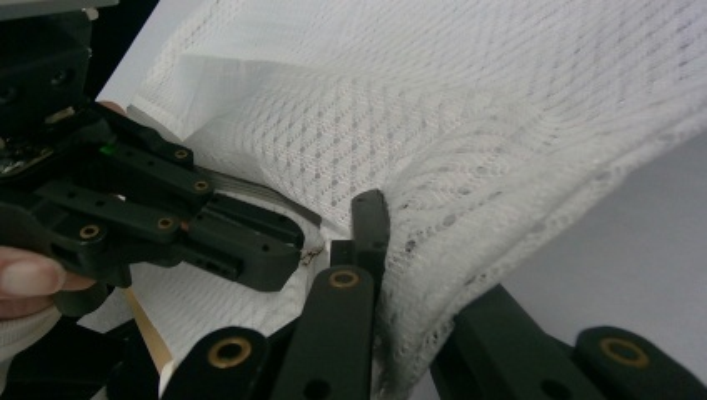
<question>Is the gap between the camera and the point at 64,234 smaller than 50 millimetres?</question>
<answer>no</answer>
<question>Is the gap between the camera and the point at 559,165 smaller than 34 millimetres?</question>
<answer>no</answer>
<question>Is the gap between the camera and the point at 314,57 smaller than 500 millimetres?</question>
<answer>yes</answer>
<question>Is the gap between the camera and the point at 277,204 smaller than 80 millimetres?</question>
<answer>no</answer>
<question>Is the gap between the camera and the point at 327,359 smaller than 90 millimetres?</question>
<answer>yes</answer>
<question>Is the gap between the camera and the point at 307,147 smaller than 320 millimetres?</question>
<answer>yes</answer>
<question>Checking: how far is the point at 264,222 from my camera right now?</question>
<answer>136 millimetres</answer>
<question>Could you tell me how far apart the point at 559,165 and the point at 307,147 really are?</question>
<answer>104 millimetres</answer>
